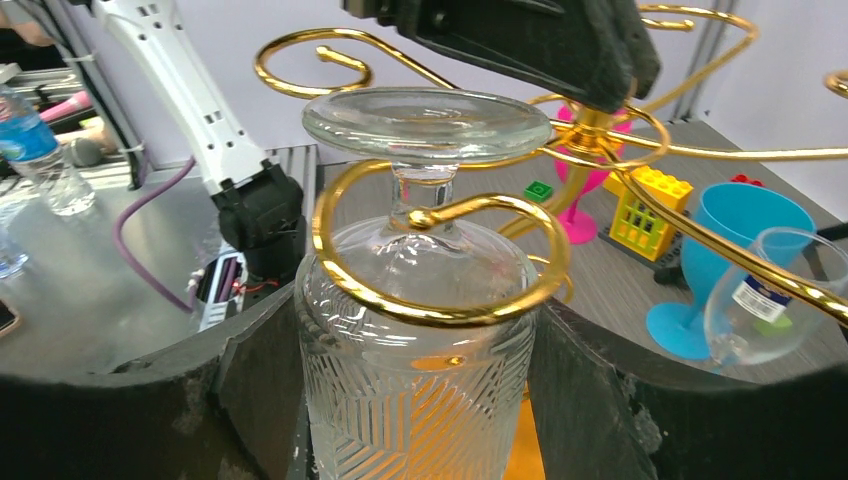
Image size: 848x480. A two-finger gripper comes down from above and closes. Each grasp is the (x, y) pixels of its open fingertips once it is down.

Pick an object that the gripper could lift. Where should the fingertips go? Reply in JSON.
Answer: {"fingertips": [[142, 295], [165, 279]]}

